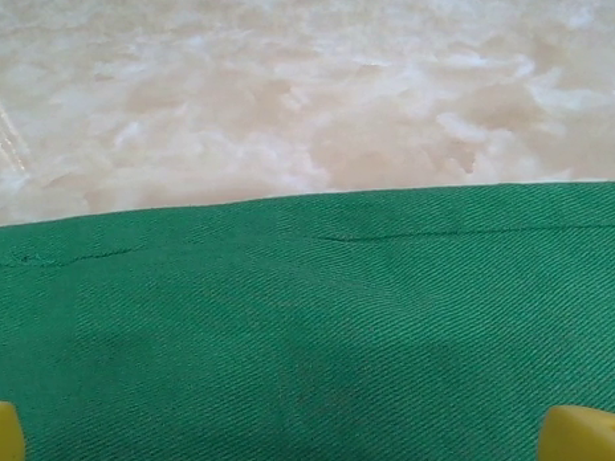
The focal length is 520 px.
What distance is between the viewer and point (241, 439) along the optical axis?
0.475ft

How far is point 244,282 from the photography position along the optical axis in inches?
6.98

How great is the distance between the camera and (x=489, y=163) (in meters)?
0.228

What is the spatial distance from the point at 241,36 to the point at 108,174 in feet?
0.411

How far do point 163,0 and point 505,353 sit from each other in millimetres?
300

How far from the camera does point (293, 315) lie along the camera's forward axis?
170 millimetres

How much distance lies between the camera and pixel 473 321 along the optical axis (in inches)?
6.63

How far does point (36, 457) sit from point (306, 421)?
0.252 feet

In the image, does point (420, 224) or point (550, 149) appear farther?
point (550, 149)

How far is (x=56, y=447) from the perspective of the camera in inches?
5.57

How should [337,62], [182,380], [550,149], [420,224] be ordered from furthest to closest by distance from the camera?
[337,62]
[550,149]
[420,224]
[182,380]

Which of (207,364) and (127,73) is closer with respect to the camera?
(207,364)

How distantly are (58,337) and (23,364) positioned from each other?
13mm

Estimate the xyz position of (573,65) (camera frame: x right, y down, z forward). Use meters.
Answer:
(0.135, -0.084, 0.274)

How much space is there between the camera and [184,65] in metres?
0.286

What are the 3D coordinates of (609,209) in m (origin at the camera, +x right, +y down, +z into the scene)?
(0.112, -0.008, 0.201)

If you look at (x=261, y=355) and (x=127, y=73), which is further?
(x=127, y=73)

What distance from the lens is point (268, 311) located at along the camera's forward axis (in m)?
0.171

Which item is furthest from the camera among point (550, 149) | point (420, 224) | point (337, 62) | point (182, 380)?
point (337, 62)

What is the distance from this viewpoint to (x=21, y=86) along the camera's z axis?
10.97 inches

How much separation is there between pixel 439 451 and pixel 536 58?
218mm

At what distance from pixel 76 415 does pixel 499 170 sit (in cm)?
18.5

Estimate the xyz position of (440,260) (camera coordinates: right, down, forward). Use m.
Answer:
(0.047, 0.011, 0.186)
